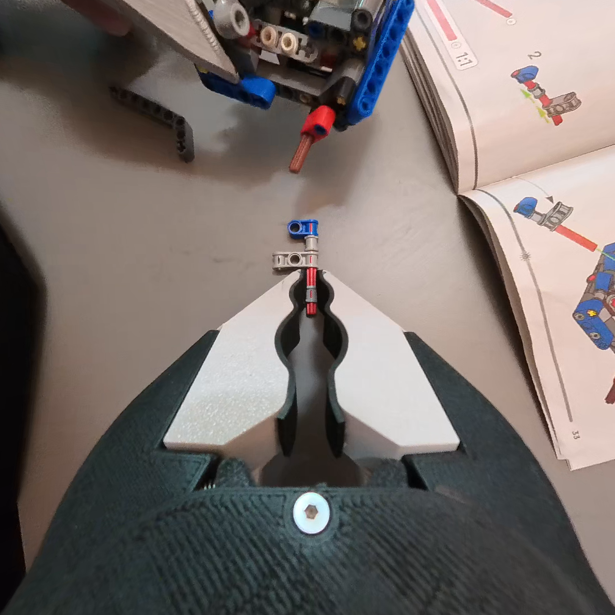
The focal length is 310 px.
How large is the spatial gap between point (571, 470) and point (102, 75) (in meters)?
0.324

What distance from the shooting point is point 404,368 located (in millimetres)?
81

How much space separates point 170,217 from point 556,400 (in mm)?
208

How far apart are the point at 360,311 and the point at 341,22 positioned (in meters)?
0.095

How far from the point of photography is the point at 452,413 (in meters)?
0.070

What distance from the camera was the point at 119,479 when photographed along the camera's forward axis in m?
0.059

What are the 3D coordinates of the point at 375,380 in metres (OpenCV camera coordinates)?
(0.018, 0.019, 0.078)

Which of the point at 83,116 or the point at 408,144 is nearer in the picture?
the point at 408,144

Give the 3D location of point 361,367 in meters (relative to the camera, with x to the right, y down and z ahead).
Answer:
(0.015, 0.016, 0.082)

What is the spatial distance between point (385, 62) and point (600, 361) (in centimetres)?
14.8

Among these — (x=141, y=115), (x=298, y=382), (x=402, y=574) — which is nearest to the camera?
(x=402, y=574)

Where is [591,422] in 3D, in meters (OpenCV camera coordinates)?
(0.121, 0.049, 0.129)

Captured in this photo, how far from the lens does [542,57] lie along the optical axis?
136 mm

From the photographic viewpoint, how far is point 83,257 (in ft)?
0.571

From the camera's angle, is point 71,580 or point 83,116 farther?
point 83,116

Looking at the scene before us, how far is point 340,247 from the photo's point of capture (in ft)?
0.510

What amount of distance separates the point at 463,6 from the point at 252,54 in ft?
0.406

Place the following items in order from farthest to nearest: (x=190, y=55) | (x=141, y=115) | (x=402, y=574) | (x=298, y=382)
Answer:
(x=141, y=115) → (x=298, y=382) → (x=190, y=55) → (x=402, y=574)

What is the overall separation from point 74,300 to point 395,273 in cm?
17.4

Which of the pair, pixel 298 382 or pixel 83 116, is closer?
pixel 298 382

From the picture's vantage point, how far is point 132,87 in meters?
0.182

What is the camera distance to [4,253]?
0.547 feet

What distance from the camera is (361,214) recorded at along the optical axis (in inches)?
6.14
